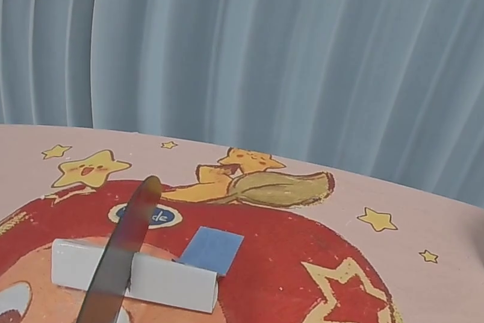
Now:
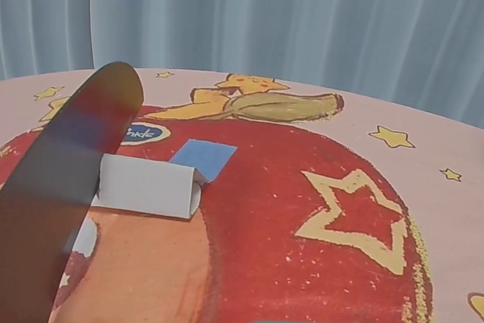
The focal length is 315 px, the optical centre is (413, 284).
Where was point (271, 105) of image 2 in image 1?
[270, 187]
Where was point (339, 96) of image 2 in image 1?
[330, 174]
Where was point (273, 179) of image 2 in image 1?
[277, 271]
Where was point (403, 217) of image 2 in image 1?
[387, 304]
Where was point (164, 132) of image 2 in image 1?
[176, 216]
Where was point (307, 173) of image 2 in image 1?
[306, 264]
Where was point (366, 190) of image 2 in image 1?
[356, 279]
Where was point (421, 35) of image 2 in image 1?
[404, 95]
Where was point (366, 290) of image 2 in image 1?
out of view
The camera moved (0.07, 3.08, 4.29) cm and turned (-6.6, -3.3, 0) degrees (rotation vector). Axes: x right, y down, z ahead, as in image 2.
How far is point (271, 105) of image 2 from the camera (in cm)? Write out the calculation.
Match in image 1: (270, 187)
Lens distortion: too large to triangulate
Depth ≈ 25.1 cm
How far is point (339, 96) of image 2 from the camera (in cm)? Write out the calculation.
Match in image 1: (330, 174)
Lens distortion: too large to triangulate
Depth ≈ 30.9 cm
